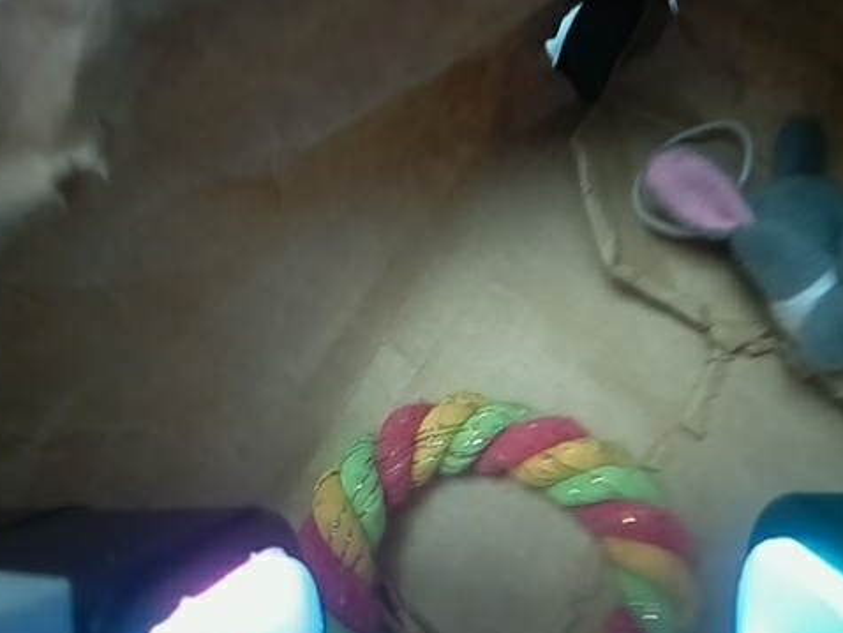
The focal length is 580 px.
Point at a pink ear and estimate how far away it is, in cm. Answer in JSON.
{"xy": [692, 189], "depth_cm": 13.1}
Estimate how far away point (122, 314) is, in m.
0.103
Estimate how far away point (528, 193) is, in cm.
16.1
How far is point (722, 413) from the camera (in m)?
0.145
